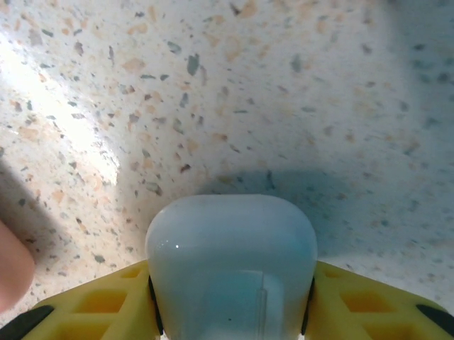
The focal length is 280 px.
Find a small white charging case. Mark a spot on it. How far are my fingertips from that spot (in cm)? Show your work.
Where the fingertips would meet: at (232, 275), depth ≈ 9.3 cm
Small white charging case: at (232, 258), depth ≈ 6.7 cm
Forward = object depth - fingertip depth = 6.7 - 9.3 = -2.6 cm
Right of the fingertips ≈ 0.0 cm
Down from the fingertips ≈ -1.4 cm
Distance = √(forward² + right² + down²) = √((-2.6)² + 0.0² + (-1.4)²) = 3.0 cm
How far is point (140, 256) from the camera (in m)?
0.098
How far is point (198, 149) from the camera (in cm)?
8.1
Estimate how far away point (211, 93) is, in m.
0.073
